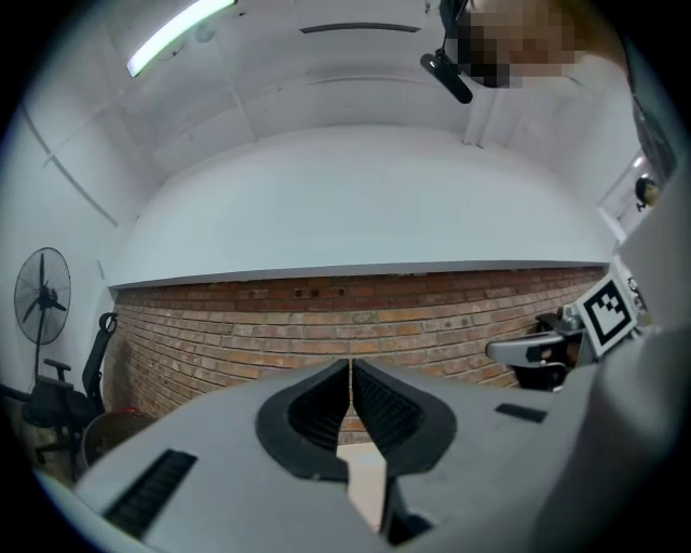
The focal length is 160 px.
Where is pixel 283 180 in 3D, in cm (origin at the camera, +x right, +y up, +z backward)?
(-39.4, 59.1, -87.7)

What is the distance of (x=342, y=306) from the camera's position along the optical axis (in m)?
0.674

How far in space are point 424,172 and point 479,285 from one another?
2.371 ft

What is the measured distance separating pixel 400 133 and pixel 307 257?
4.742 feet

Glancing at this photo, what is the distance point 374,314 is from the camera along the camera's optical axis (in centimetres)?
64.8

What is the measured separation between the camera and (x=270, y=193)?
831 mm

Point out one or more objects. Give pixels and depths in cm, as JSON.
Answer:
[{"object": "brick wall", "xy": [324, 324], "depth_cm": 64.4}]

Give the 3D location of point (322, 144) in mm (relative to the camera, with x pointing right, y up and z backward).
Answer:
(-199, 1061, -1075)

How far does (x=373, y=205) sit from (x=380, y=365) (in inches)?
29.27

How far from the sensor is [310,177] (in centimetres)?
86.2

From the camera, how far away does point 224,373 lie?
557 mm

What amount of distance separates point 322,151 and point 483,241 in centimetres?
117.7

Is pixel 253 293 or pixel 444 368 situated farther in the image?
pixel 253 293

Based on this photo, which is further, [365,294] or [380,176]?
[380,176]

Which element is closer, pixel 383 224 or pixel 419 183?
pixel 383 224

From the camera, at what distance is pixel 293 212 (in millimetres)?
742

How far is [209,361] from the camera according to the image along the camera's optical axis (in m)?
0.579

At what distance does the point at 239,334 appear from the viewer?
0.638m
